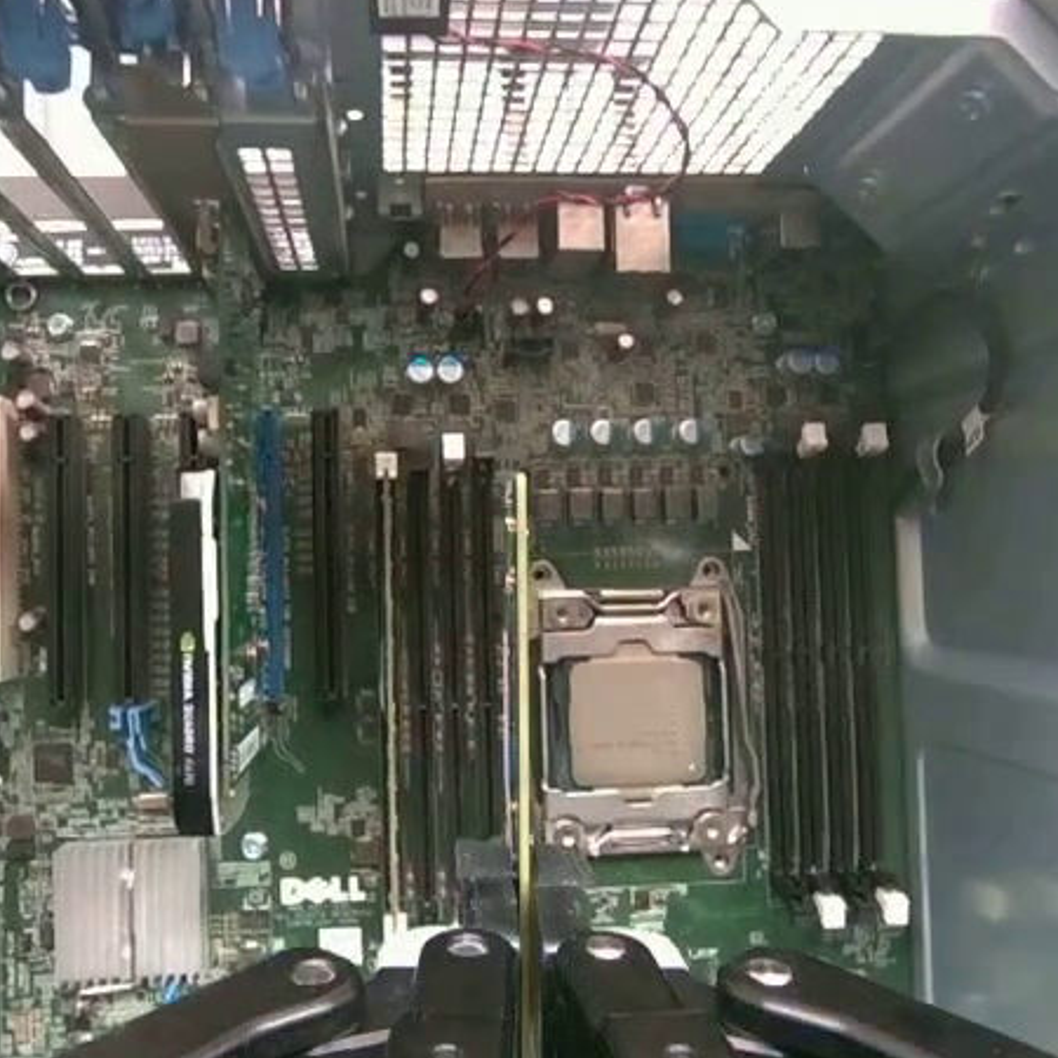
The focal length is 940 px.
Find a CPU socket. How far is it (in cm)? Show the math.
Location: (647, 737)
Edges: (640, 591), (652, 852)
Apparent size = √((652 - 640)² + (852 - 591)²) = 261 px
Actual size ≈ 8.3 cm
Distance from the camera = focal length × actual size / apparent size = 940 × 8.3 / 261 = 29.9 cm
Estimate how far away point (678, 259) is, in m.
0.308
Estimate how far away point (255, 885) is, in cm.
29.1
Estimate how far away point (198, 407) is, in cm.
23.5
